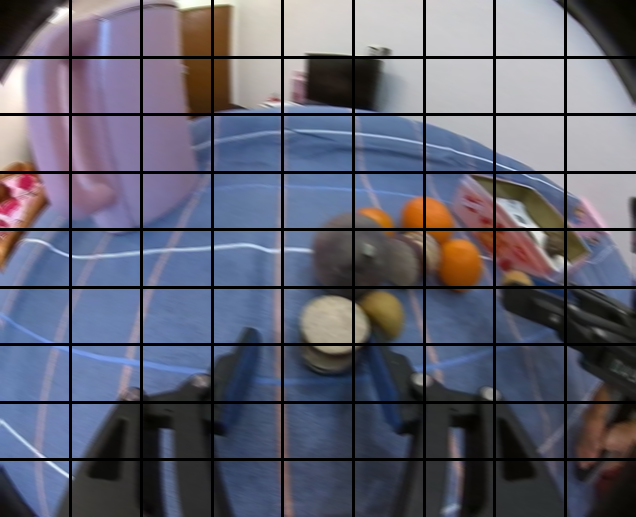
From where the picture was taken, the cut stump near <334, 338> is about 11 centimeters away.
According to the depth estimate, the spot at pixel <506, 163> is 28 centimeters from the camera.
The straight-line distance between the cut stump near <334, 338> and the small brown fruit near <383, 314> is 3 centimeters.
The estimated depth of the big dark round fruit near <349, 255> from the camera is 12 centimeters.
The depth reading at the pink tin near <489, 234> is 20 centimeters.
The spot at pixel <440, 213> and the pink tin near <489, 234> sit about 8 centimeters from each other.
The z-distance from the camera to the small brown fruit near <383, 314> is 12 centimeters.
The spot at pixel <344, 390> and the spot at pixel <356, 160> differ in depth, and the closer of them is the spot at pixel <344, 390>.
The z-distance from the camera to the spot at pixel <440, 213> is 18 centimeters.
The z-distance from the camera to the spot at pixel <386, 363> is 9 centimeters.
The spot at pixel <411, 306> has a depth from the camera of 15 centimeters.
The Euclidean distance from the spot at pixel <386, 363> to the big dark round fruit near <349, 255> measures 6 centimeters.
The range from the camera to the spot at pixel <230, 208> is 21 centimeters.
